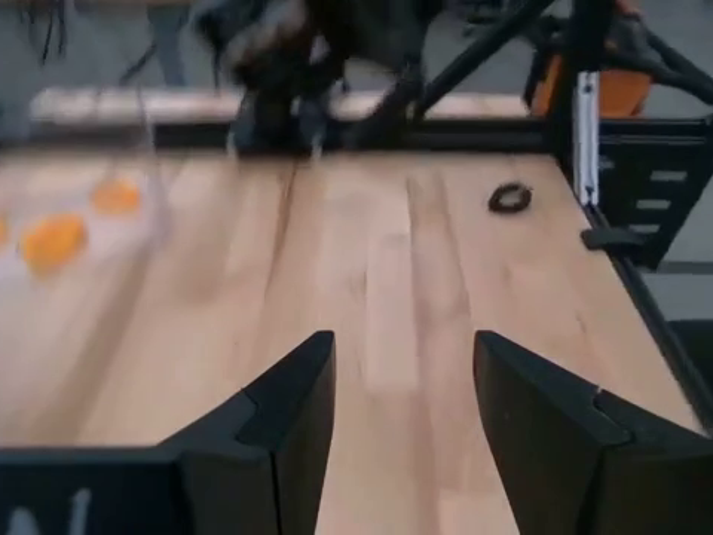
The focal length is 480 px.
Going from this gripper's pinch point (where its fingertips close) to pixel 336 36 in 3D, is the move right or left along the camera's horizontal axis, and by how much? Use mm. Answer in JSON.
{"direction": "left", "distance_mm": 22}

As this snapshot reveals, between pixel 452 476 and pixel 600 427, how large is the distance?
0.922 feet

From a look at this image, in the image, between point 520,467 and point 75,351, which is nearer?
point 520,467

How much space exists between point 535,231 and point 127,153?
20.31 inches

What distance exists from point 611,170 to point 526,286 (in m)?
0.29

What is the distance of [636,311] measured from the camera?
0.42 m

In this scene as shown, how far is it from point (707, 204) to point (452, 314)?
7.029 ft

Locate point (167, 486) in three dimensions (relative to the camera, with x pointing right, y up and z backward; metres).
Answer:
(-0.014, -0.016, -0.035)

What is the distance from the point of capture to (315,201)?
1.803 ft

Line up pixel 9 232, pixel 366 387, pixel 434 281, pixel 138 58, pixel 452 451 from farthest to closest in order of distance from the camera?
pixel 138 58 > pixel 9 232 > pixel 434 281 > pixel 366 387 > pixel 452 451

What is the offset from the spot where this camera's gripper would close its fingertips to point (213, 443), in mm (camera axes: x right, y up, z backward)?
(-30, -2, 49)

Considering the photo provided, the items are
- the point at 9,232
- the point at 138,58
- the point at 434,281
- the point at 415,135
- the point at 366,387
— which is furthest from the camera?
the point at 138,58

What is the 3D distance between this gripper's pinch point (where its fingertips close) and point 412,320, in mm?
311

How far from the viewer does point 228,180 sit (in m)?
0.58

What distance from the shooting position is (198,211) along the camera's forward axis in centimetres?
53.9

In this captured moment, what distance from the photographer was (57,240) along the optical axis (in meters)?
0.49

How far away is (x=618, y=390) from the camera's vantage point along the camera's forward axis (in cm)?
36.3

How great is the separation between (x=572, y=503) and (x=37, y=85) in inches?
138.98

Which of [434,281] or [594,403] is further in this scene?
[434,281]

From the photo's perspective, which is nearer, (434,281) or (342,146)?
(434,281)

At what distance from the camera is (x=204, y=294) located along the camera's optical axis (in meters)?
0.44

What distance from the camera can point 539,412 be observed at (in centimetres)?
7.3

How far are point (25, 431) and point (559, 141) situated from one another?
0.62 meters

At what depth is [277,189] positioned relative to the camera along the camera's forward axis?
56.8cm

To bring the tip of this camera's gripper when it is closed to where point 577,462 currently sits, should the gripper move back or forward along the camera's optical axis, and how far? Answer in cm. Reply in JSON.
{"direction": "back", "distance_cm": 4.6}

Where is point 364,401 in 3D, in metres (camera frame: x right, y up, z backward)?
(0.006, -0.100, -0.357)

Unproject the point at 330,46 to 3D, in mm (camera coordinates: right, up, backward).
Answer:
(-14, 118, -259)
